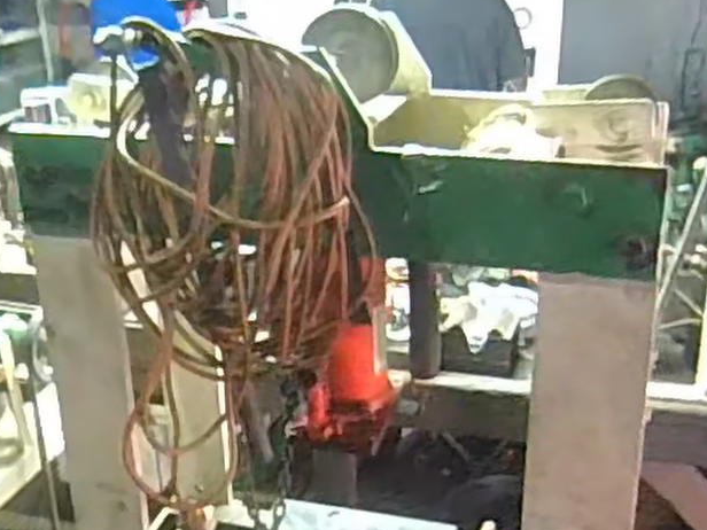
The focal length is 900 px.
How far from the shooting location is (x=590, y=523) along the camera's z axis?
1.073 m

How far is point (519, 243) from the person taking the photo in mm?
999

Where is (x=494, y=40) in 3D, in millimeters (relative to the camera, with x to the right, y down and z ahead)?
(435, -695, 2803)

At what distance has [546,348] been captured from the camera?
3.375ft

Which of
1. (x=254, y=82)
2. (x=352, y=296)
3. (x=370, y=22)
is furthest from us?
(x=370, y=22)

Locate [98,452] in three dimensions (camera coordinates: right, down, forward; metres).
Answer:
(-0.361, 0.265, 1.258)

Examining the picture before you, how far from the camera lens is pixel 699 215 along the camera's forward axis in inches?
56.95

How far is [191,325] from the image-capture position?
1.004m

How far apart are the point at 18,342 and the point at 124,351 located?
1.269 ft

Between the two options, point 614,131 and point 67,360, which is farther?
point 67,360

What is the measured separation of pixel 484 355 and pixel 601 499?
1.716 ft

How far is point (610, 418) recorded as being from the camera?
1026mm

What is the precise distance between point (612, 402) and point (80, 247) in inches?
26.32

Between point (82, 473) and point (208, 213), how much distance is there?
0.604m

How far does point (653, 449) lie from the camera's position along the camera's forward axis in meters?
1.636

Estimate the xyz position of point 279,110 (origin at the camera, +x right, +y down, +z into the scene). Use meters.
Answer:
(-0.071, -0.147, 0.857)

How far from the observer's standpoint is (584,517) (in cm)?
107.6

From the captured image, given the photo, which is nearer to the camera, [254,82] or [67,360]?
[254,82]

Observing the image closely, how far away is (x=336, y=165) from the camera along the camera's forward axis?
87.7cm

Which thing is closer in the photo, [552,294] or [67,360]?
[552,294]

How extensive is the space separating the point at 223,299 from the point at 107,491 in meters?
0.467

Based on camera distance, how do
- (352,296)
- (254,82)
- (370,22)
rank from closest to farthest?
(254,82)
(352,296)
(370,22)

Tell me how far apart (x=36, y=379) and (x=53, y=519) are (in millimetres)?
270
